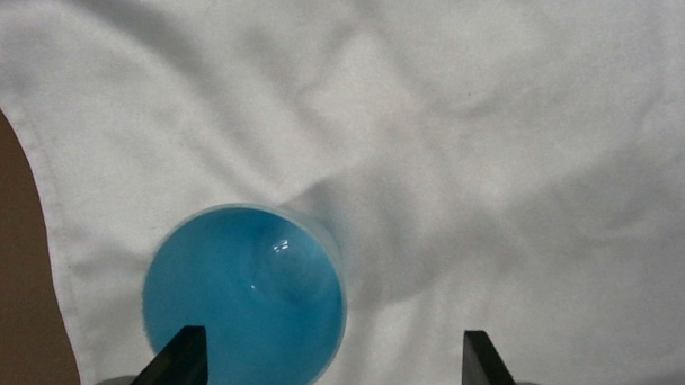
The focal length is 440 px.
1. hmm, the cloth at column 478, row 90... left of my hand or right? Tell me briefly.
Right for the cloth at column 478, row 90.
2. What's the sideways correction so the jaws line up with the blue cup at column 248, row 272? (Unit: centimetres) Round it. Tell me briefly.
Just about 5 cm left.
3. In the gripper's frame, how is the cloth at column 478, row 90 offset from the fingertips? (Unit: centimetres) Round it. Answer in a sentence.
Move the gripper 7 cm right, 11 cm up and 8 cm forward.
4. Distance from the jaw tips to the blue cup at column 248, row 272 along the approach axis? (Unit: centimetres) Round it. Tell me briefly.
Around 8 cm forward.
